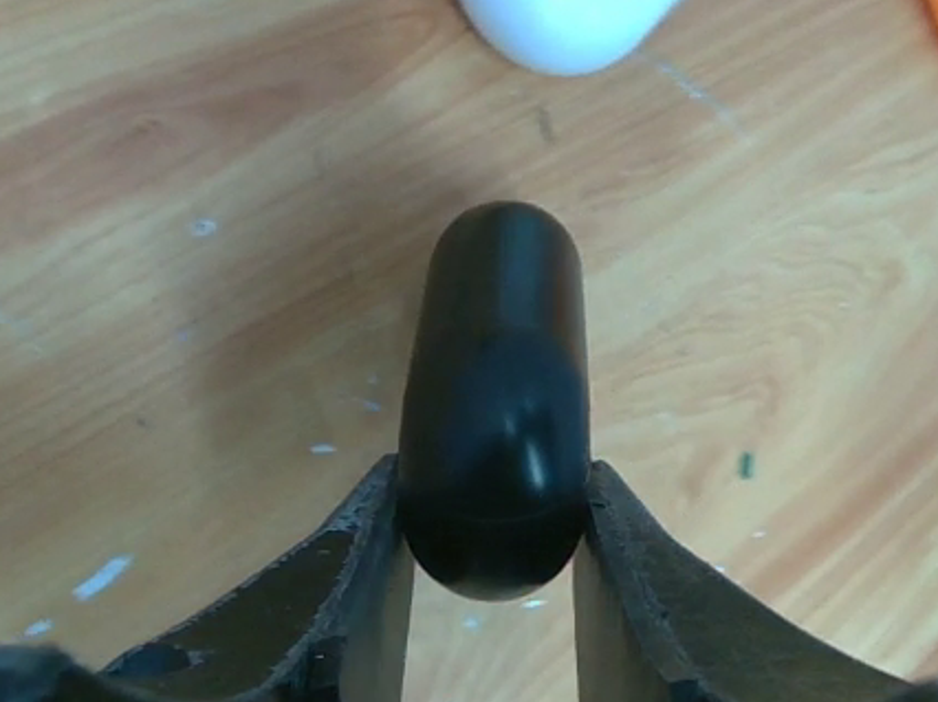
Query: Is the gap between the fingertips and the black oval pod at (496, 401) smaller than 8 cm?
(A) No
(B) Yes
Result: (B)
